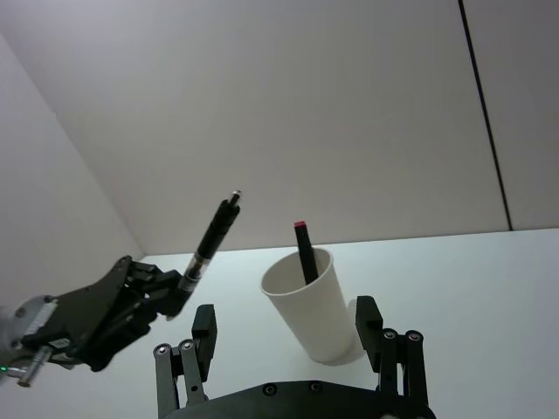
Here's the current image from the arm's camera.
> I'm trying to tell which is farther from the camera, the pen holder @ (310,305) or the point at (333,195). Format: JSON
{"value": "point at (333,195)"}
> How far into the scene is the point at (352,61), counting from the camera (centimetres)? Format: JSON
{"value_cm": 46.5}
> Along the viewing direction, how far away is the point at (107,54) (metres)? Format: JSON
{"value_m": 0.677}
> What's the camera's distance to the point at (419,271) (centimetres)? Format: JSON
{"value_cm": 48.4}
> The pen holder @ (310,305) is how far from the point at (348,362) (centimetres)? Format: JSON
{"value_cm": 9.9}
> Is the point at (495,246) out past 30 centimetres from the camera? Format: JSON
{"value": true}
